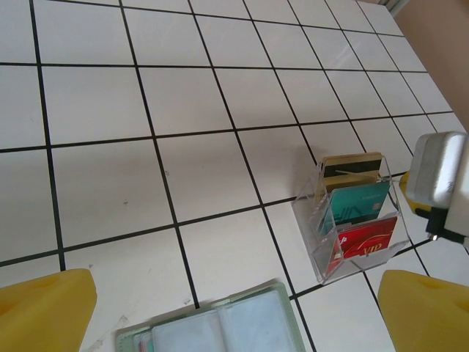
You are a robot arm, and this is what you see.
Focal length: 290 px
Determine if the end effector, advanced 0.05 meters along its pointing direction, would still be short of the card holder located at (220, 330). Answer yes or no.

Yes.

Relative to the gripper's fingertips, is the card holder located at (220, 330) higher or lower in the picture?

Lower.

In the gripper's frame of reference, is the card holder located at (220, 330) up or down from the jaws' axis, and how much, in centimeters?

Down: 16.0 centimeters.

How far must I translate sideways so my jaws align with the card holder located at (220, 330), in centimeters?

Left: 1.3 centimeters.

